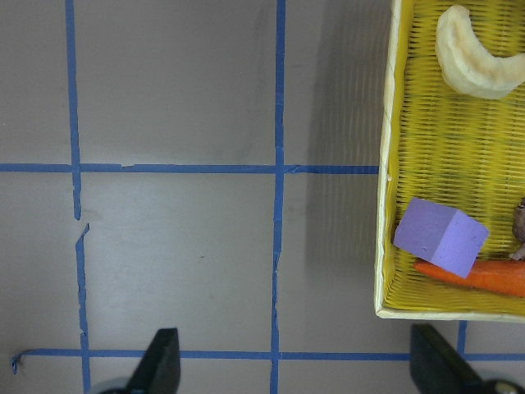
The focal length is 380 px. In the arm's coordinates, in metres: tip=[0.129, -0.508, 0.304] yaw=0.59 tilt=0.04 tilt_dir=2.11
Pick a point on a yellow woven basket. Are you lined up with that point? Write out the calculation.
Yellow woven basket: pixel (453, 147)
Where the gripper would land: (275, 229)
Gap right in the picture ≈ 0.208 m
Gap up in the picture ≈ 0.094 m
Picture right, in the arm's axes = (cos(yaw), sin(yaw)) = (cos(0.59), sin(0.59)) = (0.831, 0.556)
Picture up, in the arm's axes = (-sin(yaw), cos(yaw)) = (-0.556, 0.831)
Move = gap right * picture right + gap up * picture up = 0.208 * (0.831, 0.556) + 0.094 * (-0.556, 0.831) = (0.121, 0.194) m
Target = tip + move = (0.129, -0.508) + (0.121, 0.194) = (0.250, -0.314) m
Distance to move = sqrt(0.121^2 + 0.194^2) = 0.229 m
Lined up (within 0.02 m)? 0.229 >= 0.02, so no
